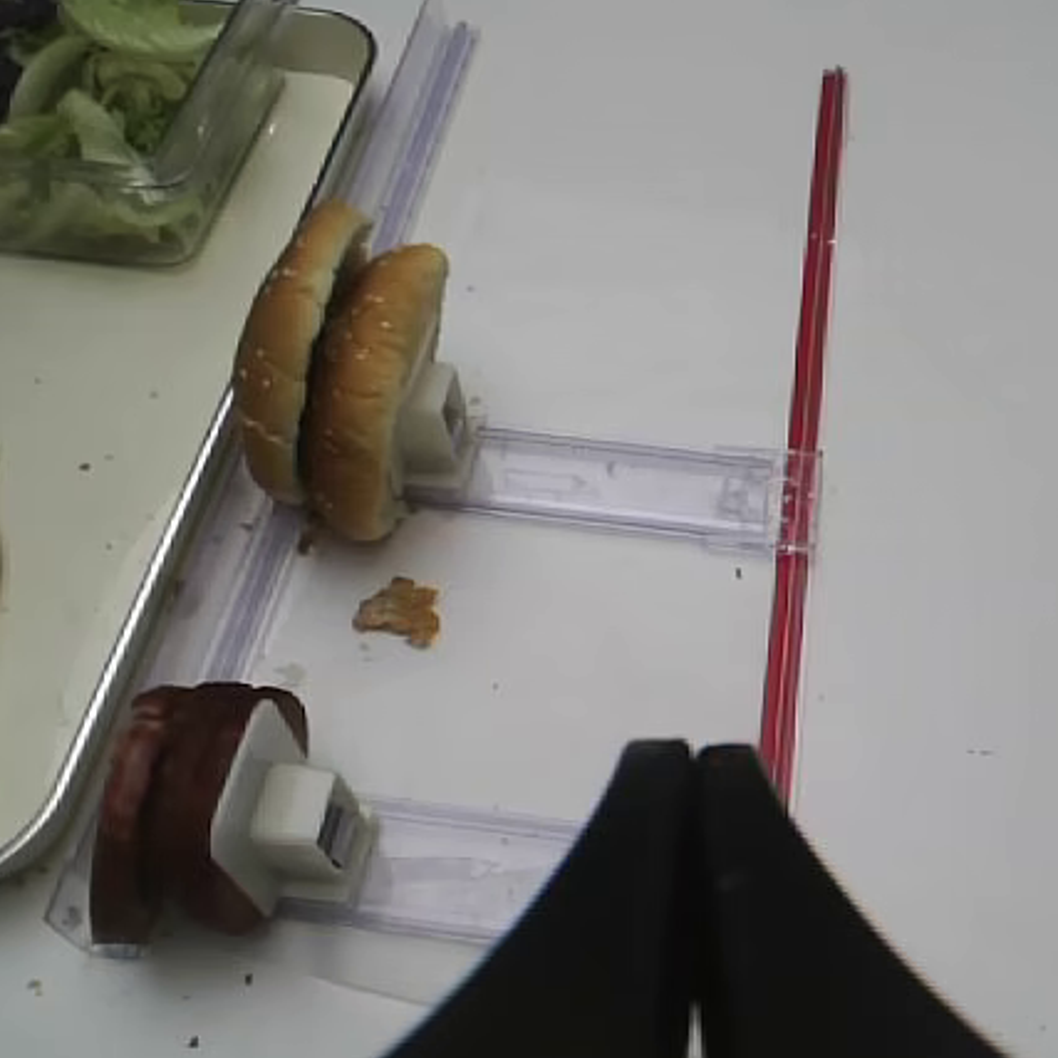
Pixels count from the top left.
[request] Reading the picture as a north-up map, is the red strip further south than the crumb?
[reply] no
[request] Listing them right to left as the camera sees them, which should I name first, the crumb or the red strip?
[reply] the red strip
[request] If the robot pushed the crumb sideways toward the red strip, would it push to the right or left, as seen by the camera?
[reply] right
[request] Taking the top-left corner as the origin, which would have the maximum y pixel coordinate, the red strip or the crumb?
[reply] the crumb
